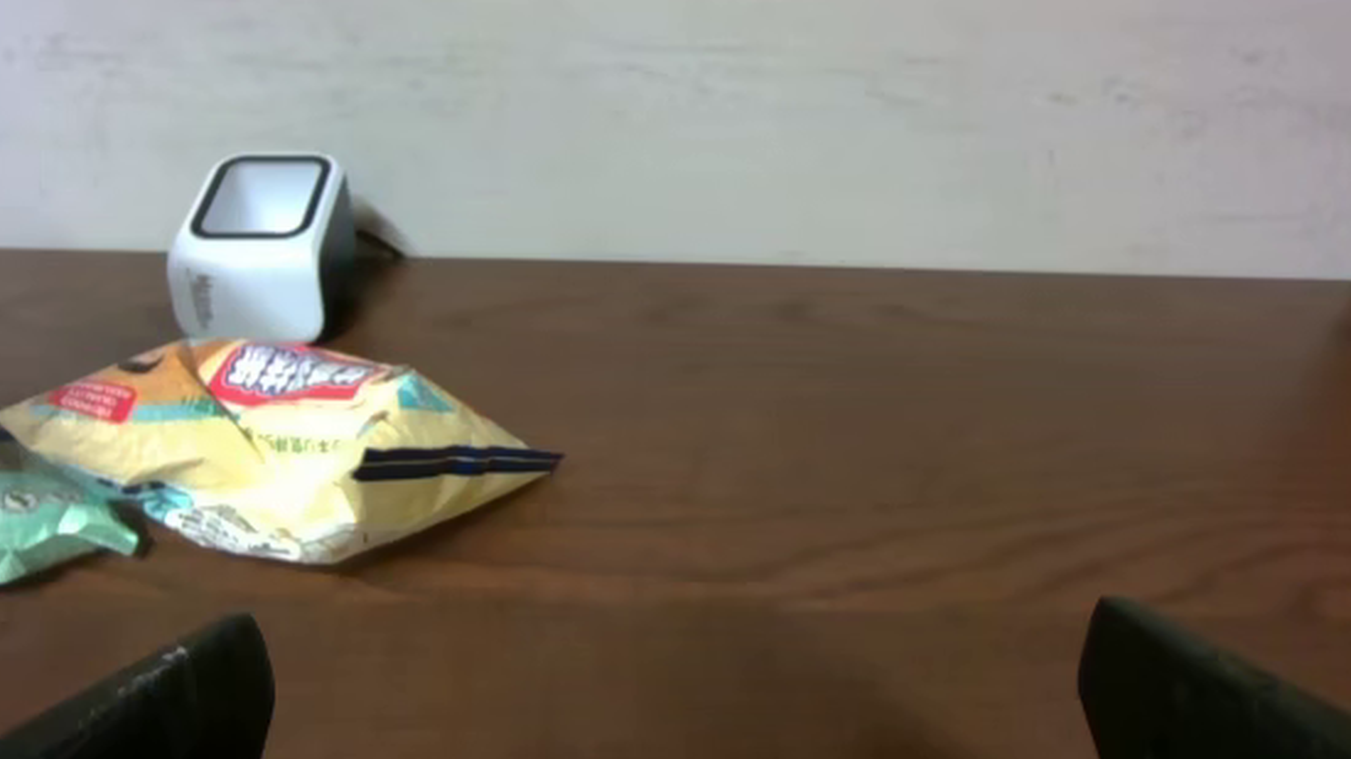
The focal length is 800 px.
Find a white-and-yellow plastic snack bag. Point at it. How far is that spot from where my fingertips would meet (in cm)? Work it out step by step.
Where the fingertips would meet: pixel (659, 685), depth ≈ 9.5 cm
White-and-yellow plastic snack bag: pixel (288, 448), depth ≈ 32.8 cm
Forward = object depth - fingertip depth = 32.8 - 9.5 = 23.3 cm
Right of the fingertips ≈ -15.4 cm
Down from the fingertips ≈ -1.2 cm
Total distance = sqrt(forward^2 + right^2 + down^2) = sqrt(23.3^2 + (-15.4)^2 + (-1.2)^2) = 28.0 cm
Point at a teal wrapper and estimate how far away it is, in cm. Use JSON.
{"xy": [11, 519], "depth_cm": 31.3}
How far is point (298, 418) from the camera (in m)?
0.332
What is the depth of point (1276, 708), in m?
0.068
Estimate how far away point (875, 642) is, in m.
0.307
